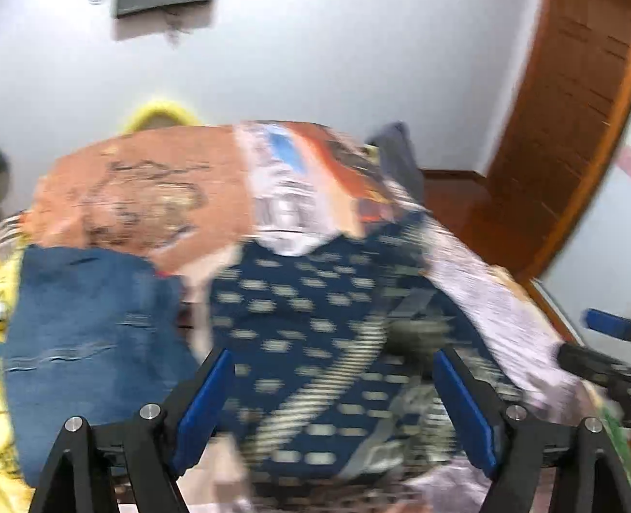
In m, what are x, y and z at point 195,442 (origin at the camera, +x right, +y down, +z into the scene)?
(-0.033, 0.049, 0.063)

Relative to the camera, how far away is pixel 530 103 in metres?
1.34

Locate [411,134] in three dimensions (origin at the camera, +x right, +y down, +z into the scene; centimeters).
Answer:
(54.3, -71.5, 155.1)

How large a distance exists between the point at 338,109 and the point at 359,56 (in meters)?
0.29

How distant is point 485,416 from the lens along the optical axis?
0.06m

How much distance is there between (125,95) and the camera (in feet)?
2.94

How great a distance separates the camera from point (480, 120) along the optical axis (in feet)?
5.30

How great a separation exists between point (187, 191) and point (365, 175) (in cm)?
36.3

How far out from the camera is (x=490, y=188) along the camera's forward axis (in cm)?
185.1

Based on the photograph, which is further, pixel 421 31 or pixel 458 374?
pixel 421 31

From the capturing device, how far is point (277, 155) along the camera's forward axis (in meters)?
0.52

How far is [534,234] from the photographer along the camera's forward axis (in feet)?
5.12

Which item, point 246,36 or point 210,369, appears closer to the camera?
point 210,369

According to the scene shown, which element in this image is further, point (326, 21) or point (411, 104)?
point (411, 104)

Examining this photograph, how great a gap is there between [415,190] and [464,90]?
0.78 metres

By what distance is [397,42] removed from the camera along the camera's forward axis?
3.716ft

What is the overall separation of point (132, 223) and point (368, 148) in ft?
4.18
